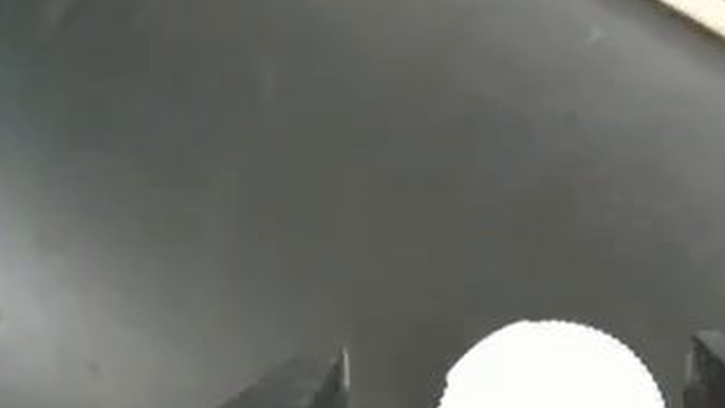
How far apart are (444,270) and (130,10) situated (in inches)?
4.47

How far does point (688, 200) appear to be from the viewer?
16.2cm

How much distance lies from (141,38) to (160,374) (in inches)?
3.52

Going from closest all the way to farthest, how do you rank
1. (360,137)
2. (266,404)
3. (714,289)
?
(266,404) < (714,289) < (360,137)

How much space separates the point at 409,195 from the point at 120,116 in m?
0.08

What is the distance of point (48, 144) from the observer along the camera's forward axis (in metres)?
0.20

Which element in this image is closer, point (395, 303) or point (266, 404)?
point (266, 404)

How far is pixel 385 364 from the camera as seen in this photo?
16.3 centimetres

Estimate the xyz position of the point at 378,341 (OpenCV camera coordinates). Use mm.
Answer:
(4, 30, 165)

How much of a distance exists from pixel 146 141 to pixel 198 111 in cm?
1.5

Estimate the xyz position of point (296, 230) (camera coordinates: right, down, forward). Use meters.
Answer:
(-0.014, 0.007, 0.179)

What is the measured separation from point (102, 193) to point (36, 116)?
0.101 feet

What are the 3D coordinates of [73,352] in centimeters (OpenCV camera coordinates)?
(-6.4, 3.4, 17.9)

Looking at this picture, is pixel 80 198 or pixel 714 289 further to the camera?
pixel 80 198

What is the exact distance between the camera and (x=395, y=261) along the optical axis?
0.561ft

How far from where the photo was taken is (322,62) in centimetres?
19.5

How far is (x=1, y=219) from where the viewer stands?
7.69 inches

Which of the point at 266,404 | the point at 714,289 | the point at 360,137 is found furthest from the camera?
the point at 360,137

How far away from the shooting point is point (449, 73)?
18.6 centimetres

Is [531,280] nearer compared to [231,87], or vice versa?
[531,280]

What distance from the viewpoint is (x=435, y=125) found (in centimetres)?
18.2

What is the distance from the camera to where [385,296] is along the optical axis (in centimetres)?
16.8
